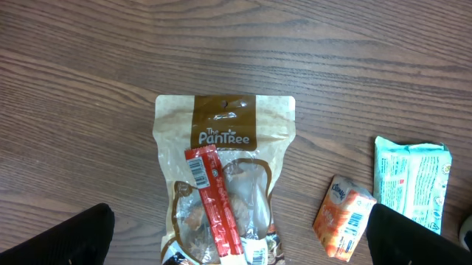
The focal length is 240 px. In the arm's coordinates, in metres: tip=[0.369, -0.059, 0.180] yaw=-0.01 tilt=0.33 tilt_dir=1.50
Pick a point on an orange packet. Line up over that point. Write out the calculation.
Orange packet: pixel (345, 216)
Spot straight below the gripper: (233, 145)
Error right in the picture ~ 0.115 m
Error up in the picture ~ -0.069 m
Picture right, in the arm's axes = (cos(yaw), sin(yaw)) = (cos(-0.01), sin(-0.01)) = (1.000, -0.010)
Picture up, in the arm's axes = (-sin(yaw), cos(yaw)) = (0.010, 1.000)
Move = error right * picture right + error up * picture up = 0.115 * (1.000, -0.010) + (-0.069) * (0.010, 1.000) = (0.114, -0.070) m
Goal = tip + move = (0.369, -0.059) + (0.114, -0.070) = (0.483, -0.129) m
Length of the move = sqrt(0.114**2 + (-0.070)**2) = 0.134 m
Already lined up (within 0.02 m)? 0.134 >= 0.02, so no
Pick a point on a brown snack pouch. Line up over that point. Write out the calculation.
Brown snack pouch: pixel (220, 140)
Spot straight below the gripper: (233, 145)
Error right in the picture ~ -0.013 m
Error up in the picture ~ 0.005 m
Picture right, in the arm's axes = (cos(yaw), sin(yaw)) = (cos(-0.01), sin(-0.01)) = (1.000, -0.010)
Picture up, in the arm's axes = (-sin(yaw), cos(yaw)) = (0.010, 1.000)
Move = error right * picture right + error up * picture up = -0.013 * (1.000, -0.010) + 0.005 * (0.010, 1.000) = (-0.013, 0.005) m
Goal = tip + move = (0.369, -0.059) + (-0.013, 0.005) = (0.356, -0.054) m
Length of the move = sqrt((-0.013)**2 + 0.005**2) = 0.014 m
Already lined up (within 0.02 m)? 0.014 < 0.02, so yes
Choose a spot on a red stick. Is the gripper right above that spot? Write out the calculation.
Red stick: pixel (214, 202)
Spot straight below the gripper: (233, 145)
Error right in the picture ~ -0.019 m
Error up in the picture ~ -0.061 m
Picture right, in the arm's axes = (cos(yaw), sin(yaw)) = (cos(-0.01), sin(-0.01)) = (1.000, -0.010)
Picture up, in the arm's axes = (-sin(yaw), cos(yaw)) = (0.010, 1.000)
Move = error right * picture right + error up * picture up = -0.019 * (1.000, -0.010) + (-0.061) * (0.010, 1.000) = (-0.020, -0.061) m
Goal = tip + move = (0.369, -0.059) + (-0.020, -0.061) = (0.349, -0.120) m
Length of the move = sqrt((-0.020)**2 + (-0.061)**2) = 0.064 m
Lined up (within 0.02 m)? 0.064 >= 0.02, so no
